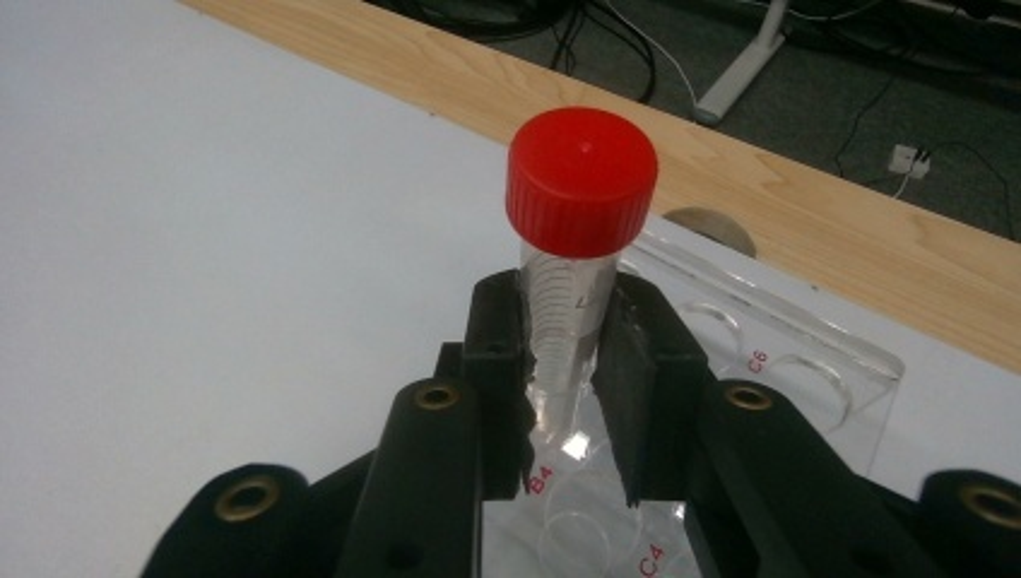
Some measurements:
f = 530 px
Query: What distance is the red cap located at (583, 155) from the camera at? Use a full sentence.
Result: The estimated depth of the red cap located at (583, 155) from the camera is 59mm.
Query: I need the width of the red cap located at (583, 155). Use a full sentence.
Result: The estimated width of the red cap located at (583, 155) is 16mm.
